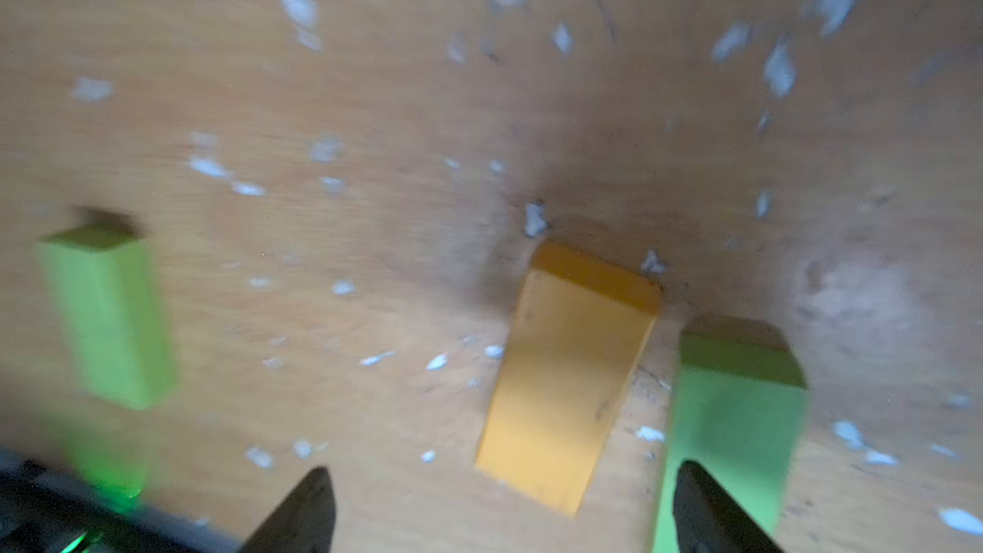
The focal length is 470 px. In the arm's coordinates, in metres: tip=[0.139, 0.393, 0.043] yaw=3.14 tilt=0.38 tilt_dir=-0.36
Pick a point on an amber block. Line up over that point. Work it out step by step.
Amber block: at (570, 382)
Where the gripper would land: (524, 421)
Gap right in the picture ≈ 0.010 m
Gap up in the picture ≈ 0.012 m
Picture right, in the arm's axes = (cos(yaw), sin(yaw)) = (cos(3.14), sin(3.14)) = (-1.000, 0.002)
Picture up, in the arm's axes = (-sin(yaw), cos(yaw)) = (-0.002, -1.000)
Move = gap right × picture right + gap up × picture up = 0.010 × (-1.000, 0.002) + 0.012 × (-0.002, -1.000) = (-0.010, -0.012) m
Goal = tip + move = (0.139, 0.393) + (-0.010, -0.012) = (0.129, 0.381) m
Distance to move = √((-0.010)² + (-0.012)²) = 0.016 m
Already lined up (within 0.02 m)? 0.016 < 0.02, so yes
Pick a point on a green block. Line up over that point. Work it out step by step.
Green block: at (730, 431)
Where the gripper would land: (524, 421)
Gap right in the picture ≈ 0.043 m
Gap up in the picture ≈ 0.007 m (as if seen from straight overhead; perspective puts the point's pixel below the landing spot)
Picture right, in the arm's axes = (cos(yaw), sin(yaw)) = (cos(3.14), sin(3.14)) = (-1.000, 0.002)
Picture up, in the arm's axes = (-sin(yaw), cos(yaw)) = (-0.002, -1.000)
Move = gap right × picture right + gap up × picture up = 0.043 × (-1.000, 0.002) + 0.007 × (-0.002, -1.000) = (-0.043, -0.007) m
Goal = tip + move = (0.139, 0.393) + (-0.043, -0.007) = (0.096, 0.386) m
Distance to move = √((-0.043)² + (-0.007)²) = 0.044 m
Already lined up (within 0.02 m)? 0.044 ≥ 0.02, so no
